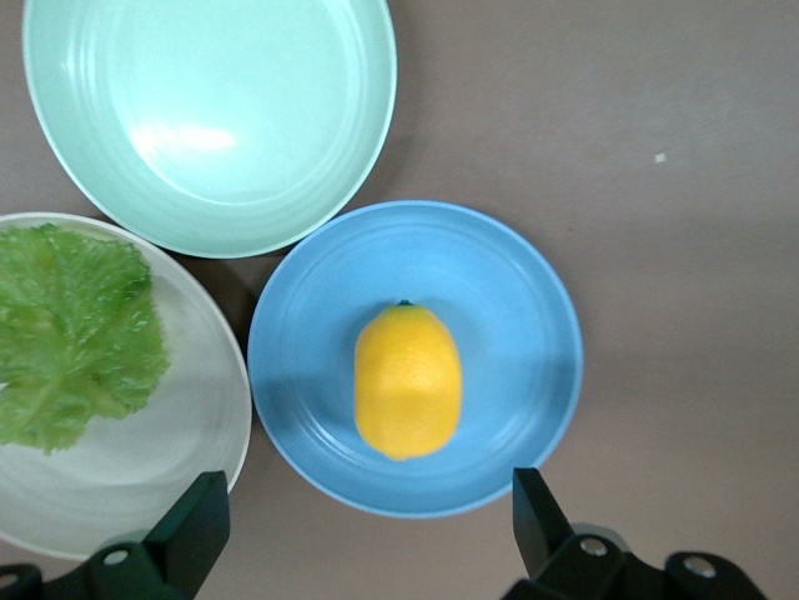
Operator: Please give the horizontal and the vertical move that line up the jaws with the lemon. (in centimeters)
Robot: 1.4 to the right, 0.8 up
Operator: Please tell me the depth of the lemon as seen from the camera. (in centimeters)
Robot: 25.5
